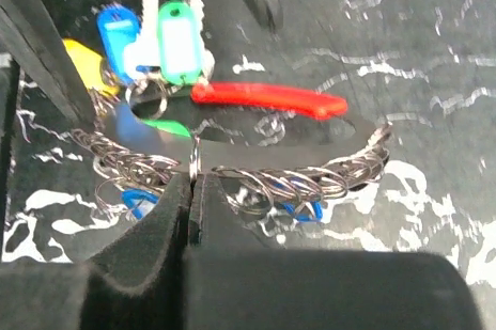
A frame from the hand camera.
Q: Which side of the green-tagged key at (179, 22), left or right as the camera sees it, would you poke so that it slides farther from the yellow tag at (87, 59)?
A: Left.
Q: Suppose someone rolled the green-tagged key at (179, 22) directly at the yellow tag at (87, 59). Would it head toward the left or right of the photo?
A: Left.
